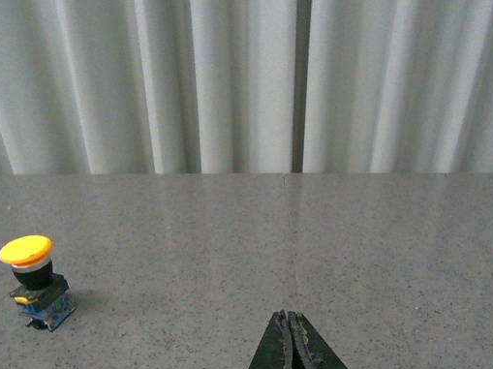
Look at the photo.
Please report the distance between the lens and the yellow button located at (27, 251).
The yellow button located at (27, 251) appears at a camera distance of 0.306 metres.

the yellow button located at (27, 251) how wide
The real width of the yellow button located at (27, 251) is roughly 0.038 metres.

